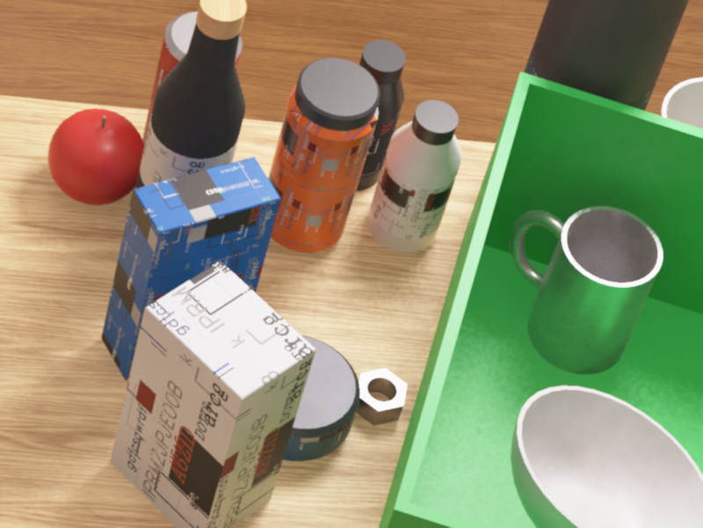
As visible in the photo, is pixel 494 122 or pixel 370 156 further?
pixel 494 122

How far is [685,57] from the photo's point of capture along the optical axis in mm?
3335

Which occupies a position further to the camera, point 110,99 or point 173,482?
point 110,99

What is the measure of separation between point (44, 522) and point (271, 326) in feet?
0.68

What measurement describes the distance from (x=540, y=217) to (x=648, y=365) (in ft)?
0.45

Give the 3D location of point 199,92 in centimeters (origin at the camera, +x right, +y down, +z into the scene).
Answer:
(-9.8, -11.1, 195.0)

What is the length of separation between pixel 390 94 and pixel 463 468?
269 millimetres

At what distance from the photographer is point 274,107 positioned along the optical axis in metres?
3.17

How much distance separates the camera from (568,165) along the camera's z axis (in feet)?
6.75

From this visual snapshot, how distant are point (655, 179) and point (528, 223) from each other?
9.1 cm

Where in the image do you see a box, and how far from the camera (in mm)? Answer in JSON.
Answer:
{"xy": [187, 242], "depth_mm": 1908}

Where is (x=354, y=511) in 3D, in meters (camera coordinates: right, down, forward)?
(0.002, 0.162, 1.970)

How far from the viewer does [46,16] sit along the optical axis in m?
3.19

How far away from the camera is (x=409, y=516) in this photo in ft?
5.80

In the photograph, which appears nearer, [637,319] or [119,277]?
[119,277]

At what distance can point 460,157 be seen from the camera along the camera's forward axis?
6.811ft

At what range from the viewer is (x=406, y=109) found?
3.20 m

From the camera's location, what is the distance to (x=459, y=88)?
10.617 feet
